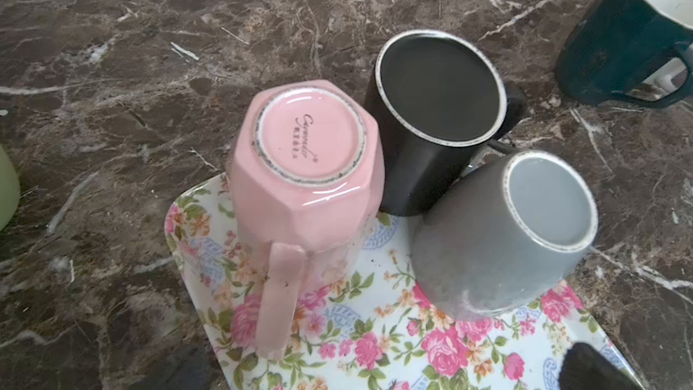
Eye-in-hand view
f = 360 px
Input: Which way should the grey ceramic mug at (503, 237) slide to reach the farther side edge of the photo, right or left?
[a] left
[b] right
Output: [a]
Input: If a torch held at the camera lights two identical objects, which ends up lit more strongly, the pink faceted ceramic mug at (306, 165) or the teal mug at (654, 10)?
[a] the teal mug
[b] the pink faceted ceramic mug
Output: [b]
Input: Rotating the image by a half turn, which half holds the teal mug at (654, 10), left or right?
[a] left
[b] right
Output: [a]
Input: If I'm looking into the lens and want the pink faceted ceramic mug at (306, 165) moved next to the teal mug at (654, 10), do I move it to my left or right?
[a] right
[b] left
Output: [b]
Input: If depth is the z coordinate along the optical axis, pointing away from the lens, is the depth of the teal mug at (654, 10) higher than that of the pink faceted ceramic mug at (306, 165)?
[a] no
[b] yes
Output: [b]
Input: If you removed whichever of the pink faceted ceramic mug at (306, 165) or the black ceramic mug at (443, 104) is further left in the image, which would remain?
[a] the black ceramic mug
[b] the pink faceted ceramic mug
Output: [a]
